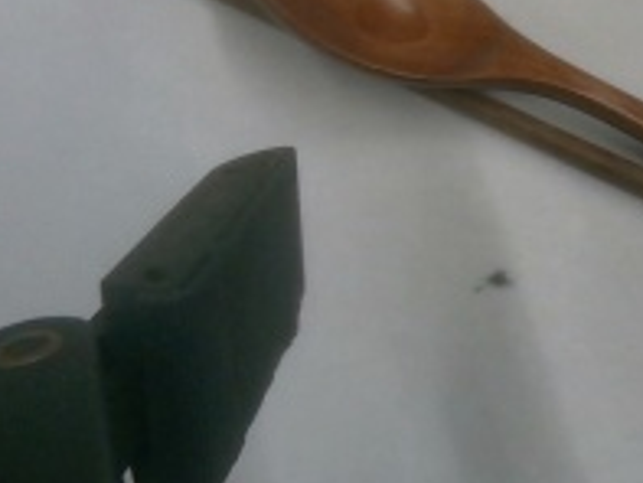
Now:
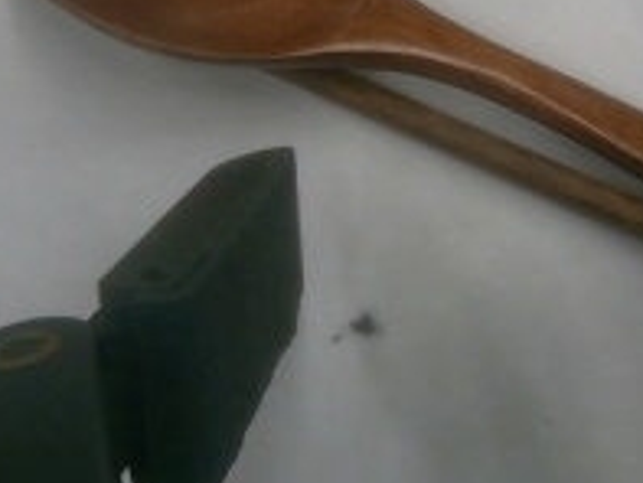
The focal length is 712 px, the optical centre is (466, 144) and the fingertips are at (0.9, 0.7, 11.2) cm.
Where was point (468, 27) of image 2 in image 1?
[573, 64]
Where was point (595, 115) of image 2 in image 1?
out of view
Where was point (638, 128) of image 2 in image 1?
out of view
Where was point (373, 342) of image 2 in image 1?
[504, 293]
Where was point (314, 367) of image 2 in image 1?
[461, 311]
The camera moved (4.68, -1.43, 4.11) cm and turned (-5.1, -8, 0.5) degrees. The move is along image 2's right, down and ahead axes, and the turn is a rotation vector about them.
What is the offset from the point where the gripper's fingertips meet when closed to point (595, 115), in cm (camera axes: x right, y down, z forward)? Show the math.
Match in image 1: out of view, so can't triangulate
Depth ≈ 11.8 cm
Right of the camera = (x - centre x) · depth / focal length = (595 - 466) · 11.8 / 712 = 2.1 cm
Down from the camera = (y - centre y) · depth / focal length = (115 - 144) · 11.8 / 712 = -0.5 cm
From the fingertips = (right, down, depth) - fingertips = (2.1, -0.5, 11.8) - (0.9, 0.7, 11.2) = (1.2, -1.2, 0.6) cm
Between the fingers? maybe
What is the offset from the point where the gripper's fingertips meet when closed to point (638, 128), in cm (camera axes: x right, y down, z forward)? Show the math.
Match in image 1: out of view, so can't triangulate
Depth ≈ 11.9 cm
Right of the camera = (x - centre x) · depth / focal length = (638 - 466) · 11.9 / 712 = 2.9 cm
Down from the camera = (y - centre y) · depth / focal length = (128 - 144) · 11.9 / 712 = -0.3 cm
From the fingertips = (right, down, depth) - fingertips = (2.9, -0.3, 11.9) - (0.9, 0.7, 11.2) = (2.0, -1.0, 0.7) cm
Between the fingers? maybe
